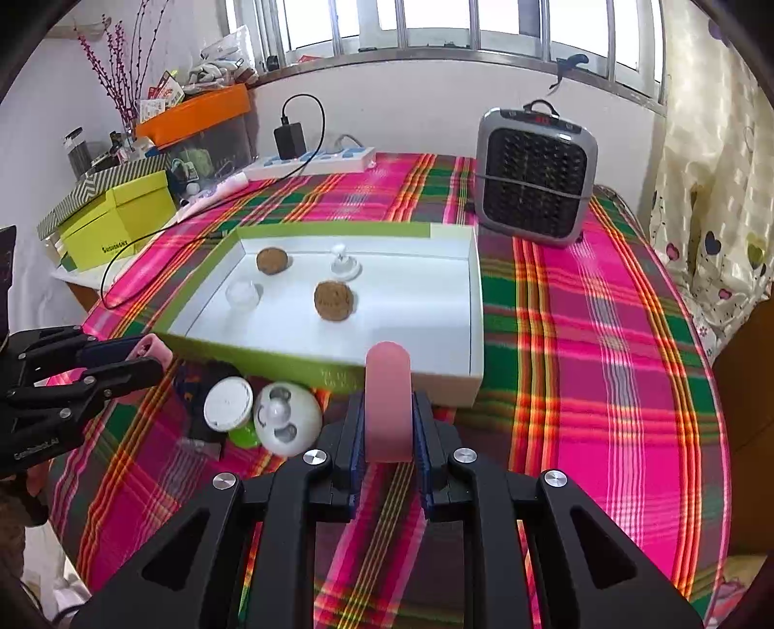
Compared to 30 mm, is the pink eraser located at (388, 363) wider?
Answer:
Nope.
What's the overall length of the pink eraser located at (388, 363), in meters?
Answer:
About 0.047 m.
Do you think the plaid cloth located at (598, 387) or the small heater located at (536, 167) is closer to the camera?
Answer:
Going with the plaid cloth.
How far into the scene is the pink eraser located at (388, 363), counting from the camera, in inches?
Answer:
Its depth is about 4.5 in.
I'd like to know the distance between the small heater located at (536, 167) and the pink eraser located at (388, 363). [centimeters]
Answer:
approx 22.8 cm
